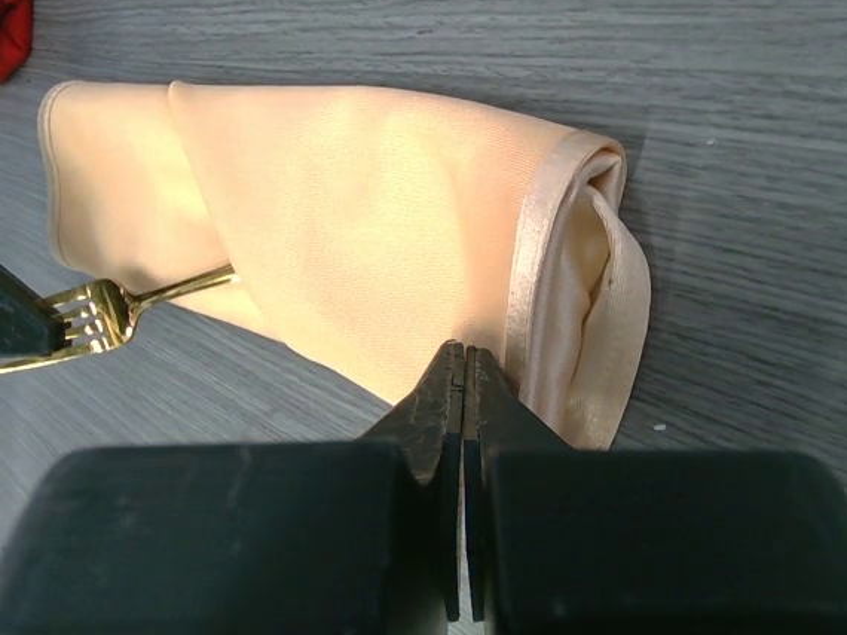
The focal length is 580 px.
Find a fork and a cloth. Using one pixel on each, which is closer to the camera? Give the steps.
Fork: pixel (97, 313), depth: about 22.2 cm
Cloth: pixel (391, 223), depth: about 15.7 cm
Compare the depths: 15.7 < 22.2
Closer to the camera: cloth
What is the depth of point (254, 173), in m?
0.183
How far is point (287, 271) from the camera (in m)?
0.179
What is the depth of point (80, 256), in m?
0.250
